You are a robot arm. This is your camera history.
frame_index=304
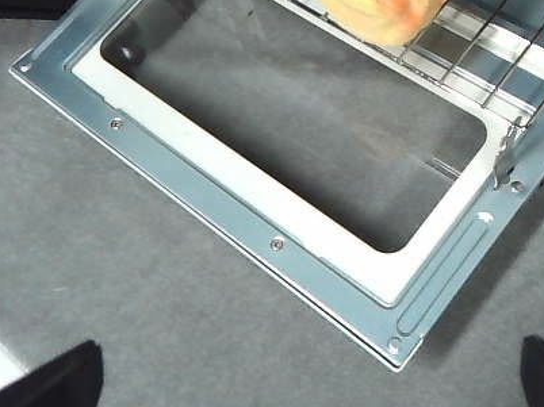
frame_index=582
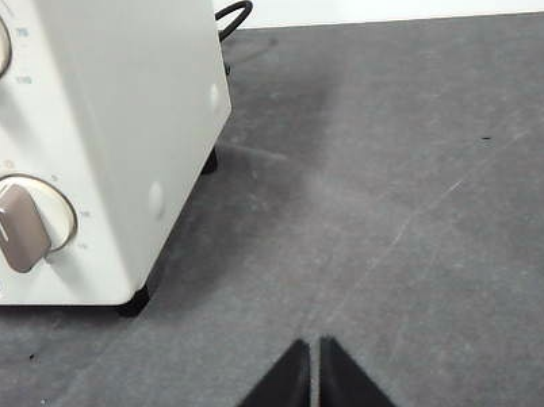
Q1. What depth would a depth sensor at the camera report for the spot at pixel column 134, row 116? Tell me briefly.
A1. 11.1 inches or so.

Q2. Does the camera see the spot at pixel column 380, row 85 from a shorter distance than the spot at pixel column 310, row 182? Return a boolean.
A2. false

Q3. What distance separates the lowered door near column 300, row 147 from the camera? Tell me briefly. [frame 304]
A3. Approximately 14.7 inches.

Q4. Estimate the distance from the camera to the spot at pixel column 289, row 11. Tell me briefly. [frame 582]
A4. Looks like 27.2 inches.

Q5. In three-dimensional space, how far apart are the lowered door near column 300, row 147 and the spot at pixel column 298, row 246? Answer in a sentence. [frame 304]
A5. It comes to 3.3 inches.

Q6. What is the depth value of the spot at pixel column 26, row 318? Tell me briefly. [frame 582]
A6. Maybe 12.8 inches.

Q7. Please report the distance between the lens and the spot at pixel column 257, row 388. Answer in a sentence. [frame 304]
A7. I'd say 12.7 inches.

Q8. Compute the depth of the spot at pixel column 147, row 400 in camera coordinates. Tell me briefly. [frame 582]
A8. 10.6 inches, roughly.

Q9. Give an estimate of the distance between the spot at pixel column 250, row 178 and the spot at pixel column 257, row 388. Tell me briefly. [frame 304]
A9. Roughly 4.4 inches.

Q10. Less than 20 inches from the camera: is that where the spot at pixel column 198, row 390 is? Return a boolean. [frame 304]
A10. true

